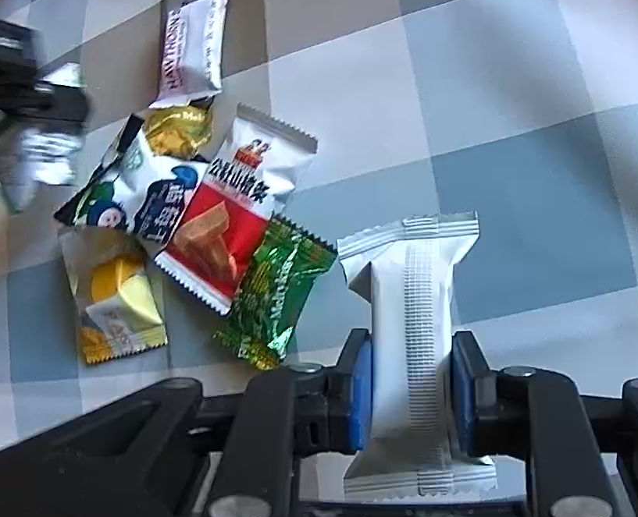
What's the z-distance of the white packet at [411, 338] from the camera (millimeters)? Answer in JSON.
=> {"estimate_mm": 128}
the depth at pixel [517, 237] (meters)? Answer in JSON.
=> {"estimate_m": 0.194}
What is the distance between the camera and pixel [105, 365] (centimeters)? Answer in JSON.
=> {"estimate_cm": 26.6}
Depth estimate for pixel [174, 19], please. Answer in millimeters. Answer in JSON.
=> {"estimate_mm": 260}
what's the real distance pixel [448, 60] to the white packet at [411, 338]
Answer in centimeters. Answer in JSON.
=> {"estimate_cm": 13.1}
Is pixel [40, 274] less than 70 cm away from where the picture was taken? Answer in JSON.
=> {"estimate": true}
